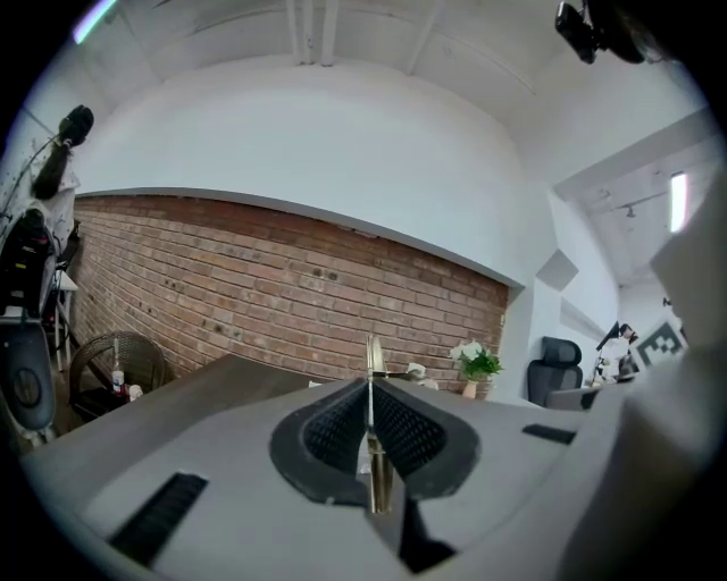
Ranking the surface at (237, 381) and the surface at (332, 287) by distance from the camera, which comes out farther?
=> The surface at (332, 287).
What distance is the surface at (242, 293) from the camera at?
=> 65.2 cm.
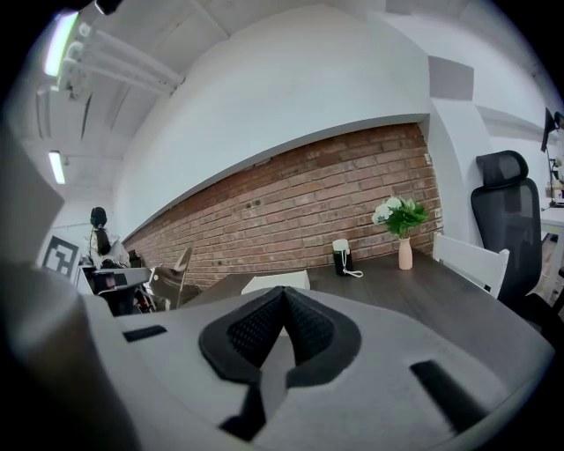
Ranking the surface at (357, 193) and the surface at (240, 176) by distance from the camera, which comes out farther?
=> The surface at (240, 176).
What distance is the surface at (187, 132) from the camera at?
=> 79.2 cm.
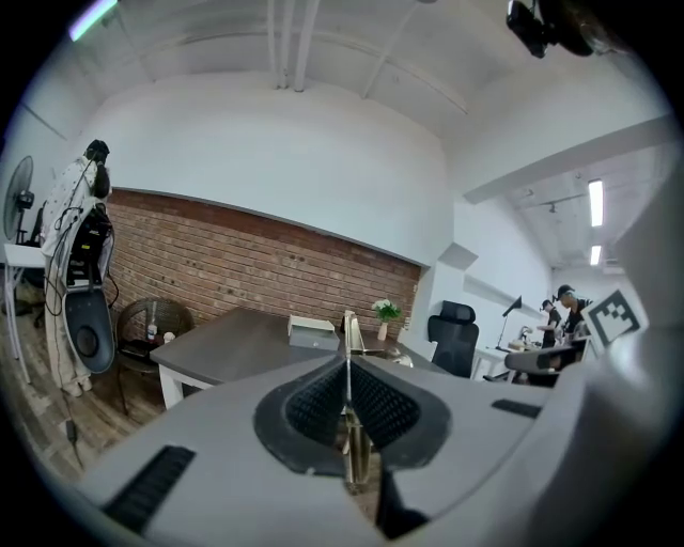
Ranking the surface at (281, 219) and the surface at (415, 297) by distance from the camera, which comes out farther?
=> The surface at (415, 297).
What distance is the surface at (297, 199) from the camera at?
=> 102.3 cm.
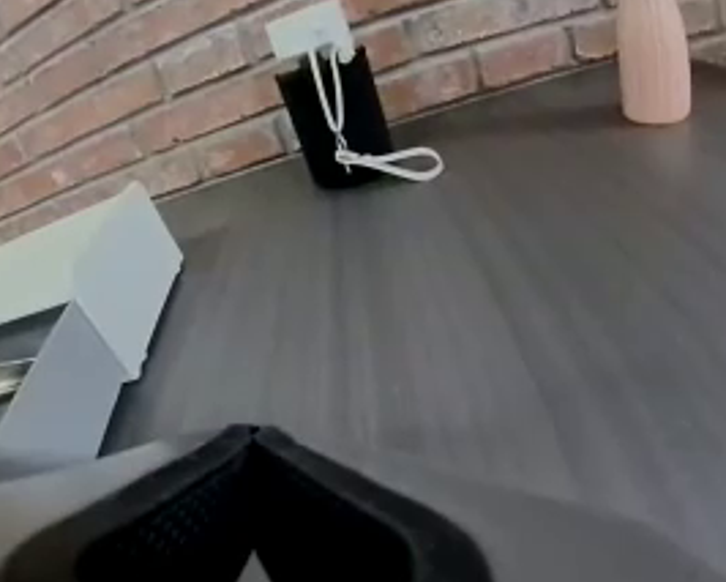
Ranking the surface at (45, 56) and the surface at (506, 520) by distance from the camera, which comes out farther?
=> The surface at (45, 56).
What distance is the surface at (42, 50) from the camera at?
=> 35.8 cm.
